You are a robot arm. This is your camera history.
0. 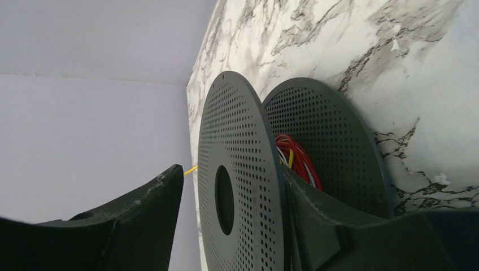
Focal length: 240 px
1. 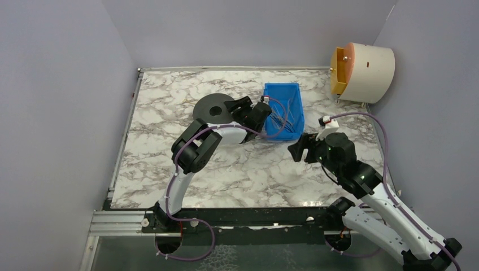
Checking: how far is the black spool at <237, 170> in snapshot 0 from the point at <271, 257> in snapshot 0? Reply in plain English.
They're about 61 mm apart.
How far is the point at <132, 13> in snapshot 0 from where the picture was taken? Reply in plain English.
About 430 mm from the camera.
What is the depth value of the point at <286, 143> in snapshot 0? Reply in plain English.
198 mm.
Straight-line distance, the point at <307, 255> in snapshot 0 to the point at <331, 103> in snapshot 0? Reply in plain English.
Around 115 mm.
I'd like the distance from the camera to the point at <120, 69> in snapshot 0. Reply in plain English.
585 mm or so.
